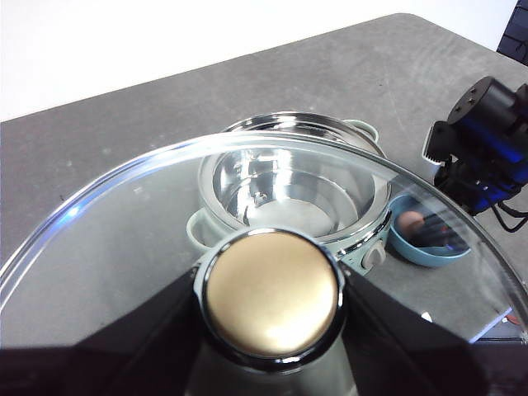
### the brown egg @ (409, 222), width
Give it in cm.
It measures about 4 cm.

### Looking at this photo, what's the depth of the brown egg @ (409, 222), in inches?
19 in.

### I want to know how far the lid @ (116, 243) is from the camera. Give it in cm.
I'd estimate 52 cm.

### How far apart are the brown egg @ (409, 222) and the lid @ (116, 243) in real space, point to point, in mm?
Around 395 mm, point to point.

